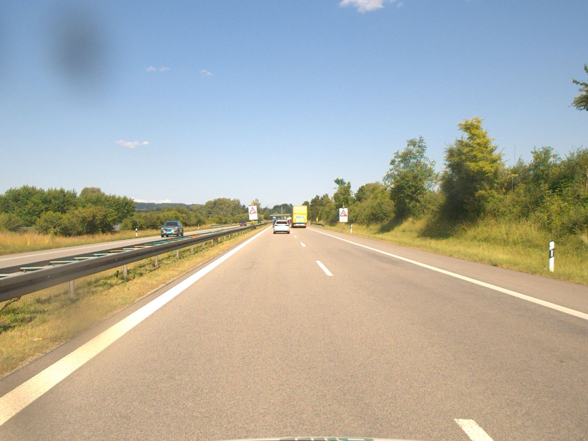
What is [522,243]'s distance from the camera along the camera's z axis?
27628mm

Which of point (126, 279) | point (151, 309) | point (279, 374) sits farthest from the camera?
point (126, 279)

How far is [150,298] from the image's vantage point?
37.2 feet

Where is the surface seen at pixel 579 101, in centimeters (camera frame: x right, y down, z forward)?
(1228, -487, 2545)

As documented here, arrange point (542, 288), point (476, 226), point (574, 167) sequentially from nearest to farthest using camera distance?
point (542, 288) < point (574, 167) < point (476, 226)

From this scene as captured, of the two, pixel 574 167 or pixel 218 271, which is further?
pixel 574 167

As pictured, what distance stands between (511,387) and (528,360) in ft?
4.08

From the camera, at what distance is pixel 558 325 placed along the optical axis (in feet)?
28.6

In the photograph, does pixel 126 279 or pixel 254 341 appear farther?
pixel 126 279

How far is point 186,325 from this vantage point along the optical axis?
8.50m

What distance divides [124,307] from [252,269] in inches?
313

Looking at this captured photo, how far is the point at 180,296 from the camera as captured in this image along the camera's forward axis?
1176 centimetres

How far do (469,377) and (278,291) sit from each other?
712 centimetres

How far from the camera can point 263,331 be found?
27.1 ft

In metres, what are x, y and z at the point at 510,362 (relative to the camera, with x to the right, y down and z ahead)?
(2.37, 1.48, 6.49)

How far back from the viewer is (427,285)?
1392 cm

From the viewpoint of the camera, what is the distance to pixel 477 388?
18.0ft

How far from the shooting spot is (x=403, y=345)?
732 cm

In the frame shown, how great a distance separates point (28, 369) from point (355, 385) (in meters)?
3.32

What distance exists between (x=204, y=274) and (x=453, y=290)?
6773 millimetres

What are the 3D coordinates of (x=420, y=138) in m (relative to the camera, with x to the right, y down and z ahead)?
(12.19, -7.52, 57.02)

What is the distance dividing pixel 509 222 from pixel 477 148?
5.45m
